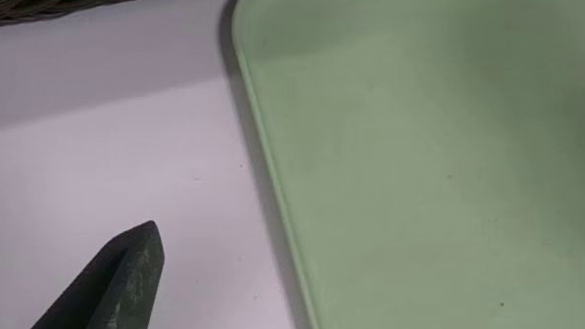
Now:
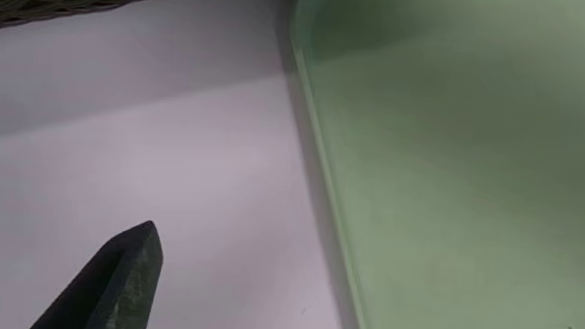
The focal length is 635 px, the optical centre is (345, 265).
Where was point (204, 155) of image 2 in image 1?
[153, 154]
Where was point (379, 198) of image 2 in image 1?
[322, 190]
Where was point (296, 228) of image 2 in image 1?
[244, 221]
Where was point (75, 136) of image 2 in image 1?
[25, 139]
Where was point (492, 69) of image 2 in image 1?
[421, 69]
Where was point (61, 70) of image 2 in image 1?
[8, 77]
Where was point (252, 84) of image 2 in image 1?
[197, 87]
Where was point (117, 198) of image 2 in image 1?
[68, 198]
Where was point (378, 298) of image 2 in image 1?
[325, 283]
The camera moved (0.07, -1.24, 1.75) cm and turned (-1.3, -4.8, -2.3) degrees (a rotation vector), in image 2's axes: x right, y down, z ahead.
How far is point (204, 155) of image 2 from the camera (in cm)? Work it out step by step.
Match in image 1: (153, 154)
Lens distortion: small
With the camera's turn undone = (153, 154) rotated by (1.3, 4.8, 2.3) degrees = (214, 135)
Disparity in y = 135 - 155 = -20 px
Pixels from centre = 135 - 265 = -130 px
Depth = (focal length * move down - pixels from centre * move ahead) / disparity = (635 * (-1.24) - (-130) * 1.75) / (-20) = (-787.4 - (-227.5)) / (-20) = -559.9 / (-20) = 28.0 cm
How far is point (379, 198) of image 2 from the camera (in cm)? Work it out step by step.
Match in image 1: (322, 190)
Lens distortion: small
With the camera's turn undone = (322, 190) rotated by (1.3, 4.8, 2.3) degrees = (379, 175)
Disparity in y = 175 - 198 = -23 px
Pixels from centre = 175 - 265 = -90 px
Depth = (focal length * move down - pixels from centre * move ahead) / disparity = (635 * (-1.24) - (-90) * 1.75) / (-23) = (-787.4 - (-157.5)) / (-23) = -629.9 / (-23) = 27.4 cm
